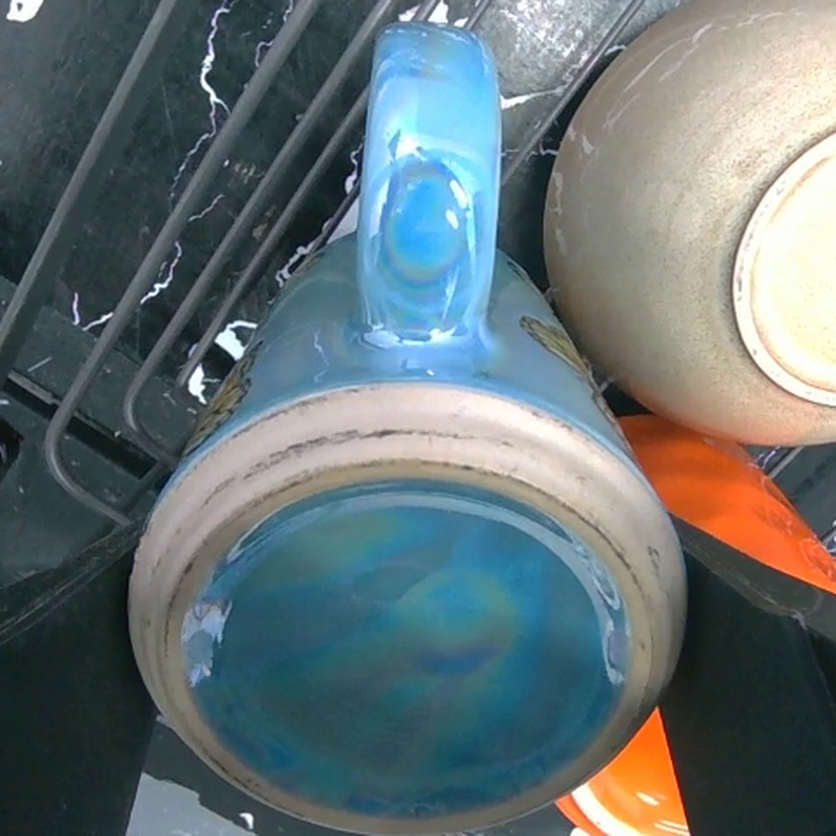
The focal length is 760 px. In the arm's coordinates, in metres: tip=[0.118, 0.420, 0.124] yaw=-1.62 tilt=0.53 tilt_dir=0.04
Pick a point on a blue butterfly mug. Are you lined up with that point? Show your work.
Blue butterfly mug: pixel (406, 600)
Spot straight below the gripper: (411, 522)
Gap right in the image ≈ 0.002 m
Gap up in the image ≈ 0.010 m (measured parallel to the ground, though from here the point appears below the landing spot)
Image right, in the arm's axes = (cos(yaw), sin(yaw)) = (cos(-1.62), sin(-1.62)) = (-0.049, -0.999)
Image up, in the arm's axes = (-sin(yaw), cos(yaw)) = (0.999, -0.049)
Move = gap right × image right + gap up × image up = 0.002 × (-0.049, -0.999) + 0.010 × (0.999, -0.049) = (0.010, -0.002) m
Goal = tip + move = (0.118, 0.420) + (0.010, -0.002) = (0.128, 0.418) m
Length of the move = √(0.010² + (-0.002)²) = 0.010 m
Lined up (within 0.02 m)? 0.010 < 0.02, so yes
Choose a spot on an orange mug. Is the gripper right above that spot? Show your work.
Orange mug: pixel (714, 488)
Spot straight below the gripper: (411, 522)
Gap right in the image ≈ 0.070 m
Gap up in the image ≈ -0.007 m (measured parallel to the ground, though from here the point appears above the landing spot)
Image right, in the arm's axes = (cos(yaw), sin(yaw)) = (cos(-1.62), sin(-1.62)) = (-0.049, -0.999)
Image up, in the arm's axes = (-sin(yaw), cos(yaw)) = (0.999, -0.049)
Move = gap right × image right + gap up × image up = 0.070 × (-0.049, -0.999) + (-0.007) × (0.999, -0.049) = (-0.010, -0.070) m
Goal = tip + move = (0.118, 0.420) + (-0.010, -0.070) = (0.108, 0.350) m
Length of the move = √((-0.010)² + (-0.070)²) = 0.071 m
Lined up (within 0.02 m)? 0.071 ≥ 0.02, so no
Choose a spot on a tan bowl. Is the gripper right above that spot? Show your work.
Tan bowl: pixel (807, 183)
Spot straight below the gripper: (411, 522)
Gap right in the image ≈ 0.074 m
Gap up in the image ≈ 0.063 m
Image right, in the arm's axes = (cos(yaw), sin(yaw)) = (cos(-1.62), sin(-1.62)) = (-0.049, -0.999)
Image up, in the arm's axes = (-sin(yaw), cos(yaw)) = (0.999, -0.049)
Move = gap right × image right + gap up × image up = 0.074 × (-0.049, -0.999) + 0.063 × (0.999, -0.049) = (0.059, -0.077) m
Goal = tip + move = (0.118, 0.420) + (0.059, -0.077) = (0.177, 0.343) m
Length of the move = √(0.059² + (-0.077)²) = 0.097 m
Lined up (within 0.02 m)? 0.097 ≥ 0.02, so no
